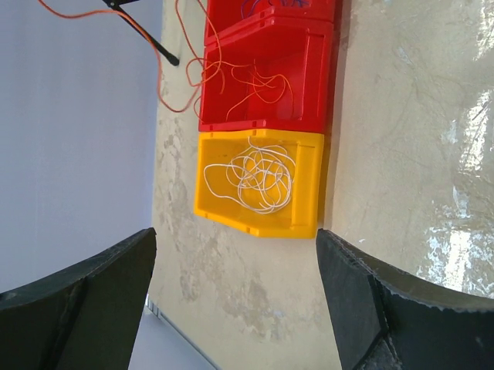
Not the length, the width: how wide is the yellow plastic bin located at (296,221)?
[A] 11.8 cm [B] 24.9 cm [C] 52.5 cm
[A]

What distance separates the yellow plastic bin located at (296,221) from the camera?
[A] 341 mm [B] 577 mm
[A]

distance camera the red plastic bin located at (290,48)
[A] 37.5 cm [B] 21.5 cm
[A]

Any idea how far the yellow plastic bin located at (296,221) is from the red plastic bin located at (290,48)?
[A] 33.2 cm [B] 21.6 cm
[B]

